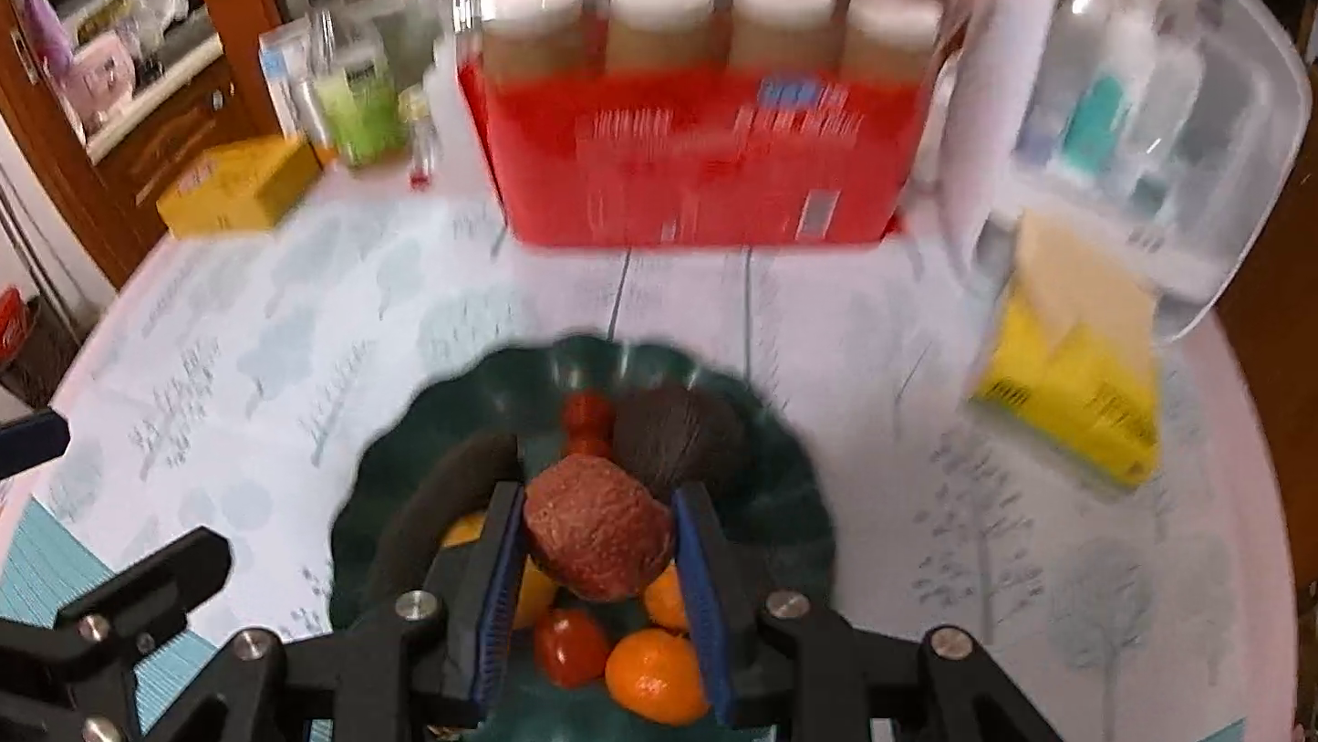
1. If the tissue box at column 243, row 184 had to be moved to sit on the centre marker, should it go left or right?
Right
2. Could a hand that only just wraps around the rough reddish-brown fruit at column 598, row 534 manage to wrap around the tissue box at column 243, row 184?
No
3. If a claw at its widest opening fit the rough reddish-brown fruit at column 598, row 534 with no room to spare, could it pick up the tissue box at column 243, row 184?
No
